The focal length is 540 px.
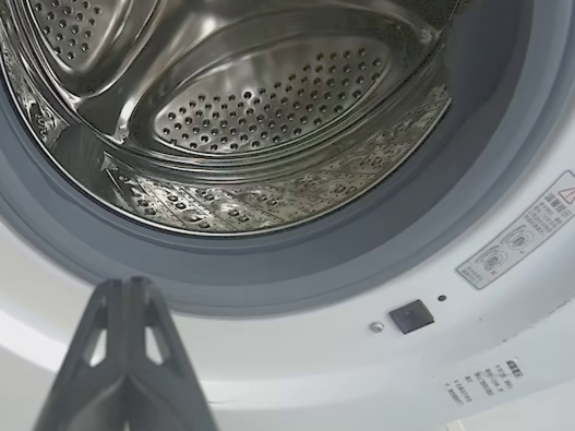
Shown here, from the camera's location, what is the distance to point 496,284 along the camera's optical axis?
383mm

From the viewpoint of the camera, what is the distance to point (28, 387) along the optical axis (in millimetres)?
387

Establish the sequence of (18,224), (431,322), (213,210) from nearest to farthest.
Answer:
1. (18,224)
2. (431,322)
3. (213,210)

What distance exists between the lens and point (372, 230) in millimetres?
378

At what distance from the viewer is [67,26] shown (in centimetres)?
63.0

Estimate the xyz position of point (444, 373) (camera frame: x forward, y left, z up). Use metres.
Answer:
(0.397, -0.103, -0.108)

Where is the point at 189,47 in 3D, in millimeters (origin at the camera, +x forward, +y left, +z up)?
(658, 117, 202)

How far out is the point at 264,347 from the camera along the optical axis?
1.321 feet

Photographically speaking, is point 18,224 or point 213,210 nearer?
point 18,224

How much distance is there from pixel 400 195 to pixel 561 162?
86mm

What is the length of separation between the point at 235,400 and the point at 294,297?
102mm

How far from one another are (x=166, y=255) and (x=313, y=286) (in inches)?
4.30

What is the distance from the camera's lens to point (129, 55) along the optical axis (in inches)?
25.86

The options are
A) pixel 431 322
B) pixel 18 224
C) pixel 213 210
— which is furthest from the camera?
pixel 213 210

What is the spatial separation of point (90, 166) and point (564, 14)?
505mm

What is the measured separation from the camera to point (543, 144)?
13.13 inches

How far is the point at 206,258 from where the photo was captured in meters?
0.406

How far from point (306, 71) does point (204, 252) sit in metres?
0.360

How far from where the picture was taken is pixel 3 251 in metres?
0.340

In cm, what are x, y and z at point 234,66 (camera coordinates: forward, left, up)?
(67.9, 6.6, 18.1)

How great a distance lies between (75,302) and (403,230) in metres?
0.225

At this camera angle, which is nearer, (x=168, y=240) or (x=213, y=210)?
(x=168, y=240)

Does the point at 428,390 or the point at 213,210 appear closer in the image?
the point at 428,390
